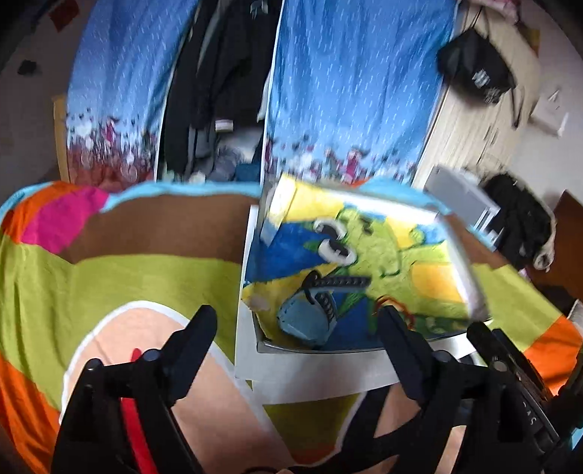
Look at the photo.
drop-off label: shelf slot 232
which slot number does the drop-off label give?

the label says slot 232.

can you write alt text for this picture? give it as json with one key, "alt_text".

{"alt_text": "a robot gripper over a bed with a colorful bedspread, where a white box with a cartoon-print lining sits in front of blue curtains"}

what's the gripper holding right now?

nothing, it looks empty

Is the white box at (312, 362) nearer to the point the photo was taken from than pixel (153, 135)?

Yes.

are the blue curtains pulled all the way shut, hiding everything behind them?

no, there's a gap between them where dark clothes are hanging.

how far away is pixel (142, 78) from the camera in this shot
(Unit: centimeters)

56.9 centimeters.

What's the depth of pixel (392, 236) in this frame, in centimeters?

35.8 centimeters.

